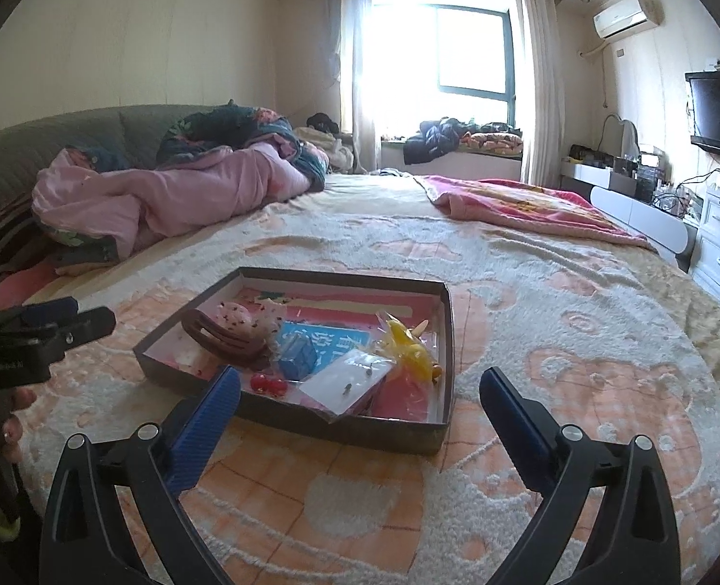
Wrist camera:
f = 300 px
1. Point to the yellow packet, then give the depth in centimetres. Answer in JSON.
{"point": [411, 347], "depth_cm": 24.5}
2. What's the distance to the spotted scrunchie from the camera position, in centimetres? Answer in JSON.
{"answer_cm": 29.9}
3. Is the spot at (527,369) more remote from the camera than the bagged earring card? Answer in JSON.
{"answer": true}
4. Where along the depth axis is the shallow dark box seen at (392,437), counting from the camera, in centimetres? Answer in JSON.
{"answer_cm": 18.4}
